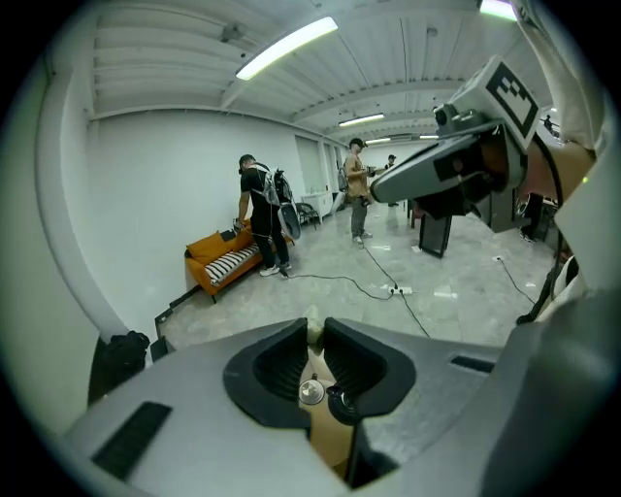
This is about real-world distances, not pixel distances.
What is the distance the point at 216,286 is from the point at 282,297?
2.734 feet

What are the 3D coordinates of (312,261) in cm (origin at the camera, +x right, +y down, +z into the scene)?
(0.7, 22.1, 223.6)

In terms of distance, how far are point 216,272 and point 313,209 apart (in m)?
3.07

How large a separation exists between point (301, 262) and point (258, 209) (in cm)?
103.4

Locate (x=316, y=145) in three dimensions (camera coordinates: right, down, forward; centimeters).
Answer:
(15.1, -357.7, 453.9)

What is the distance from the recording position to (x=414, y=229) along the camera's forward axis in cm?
266.5

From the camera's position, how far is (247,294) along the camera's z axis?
1734mm

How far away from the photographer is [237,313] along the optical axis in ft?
4.76

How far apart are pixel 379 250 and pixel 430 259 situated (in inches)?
29.23

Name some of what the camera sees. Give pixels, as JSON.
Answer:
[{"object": "teapot", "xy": [342, 405]}, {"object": "small pale tea bag", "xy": [311, 336]}]

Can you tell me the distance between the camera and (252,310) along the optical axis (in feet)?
4.82

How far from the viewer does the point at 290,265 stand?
2.15 metres

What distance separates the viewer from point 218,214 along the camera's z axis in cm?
221.4

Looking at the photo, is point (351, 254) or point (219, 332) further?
point (351, 254)

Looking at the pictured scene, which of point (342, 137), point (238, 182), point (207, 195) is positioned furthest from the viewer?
point (342, 137)

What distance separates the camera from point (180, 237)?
1.72 meters

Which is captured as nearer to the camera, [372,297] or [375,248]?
[372,297]

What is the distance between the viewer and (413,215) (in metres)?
2.67
